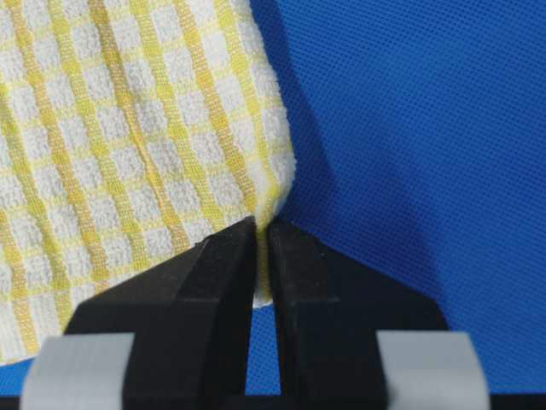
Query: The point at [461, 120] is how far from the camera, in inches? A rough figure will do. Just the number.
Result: 7
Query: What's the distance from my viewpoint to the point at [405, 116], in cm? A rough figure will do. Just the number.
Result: 17
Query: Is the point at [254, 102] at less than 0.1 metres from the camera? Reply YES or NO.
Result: NO
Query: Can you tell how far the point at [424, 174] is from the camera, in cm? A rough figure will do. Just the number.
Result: 17
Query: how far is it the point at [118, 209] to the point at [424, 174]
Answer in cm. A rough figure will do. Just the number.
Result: 10
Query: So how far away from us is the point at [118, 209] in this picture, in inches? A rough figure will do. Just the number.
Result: 7
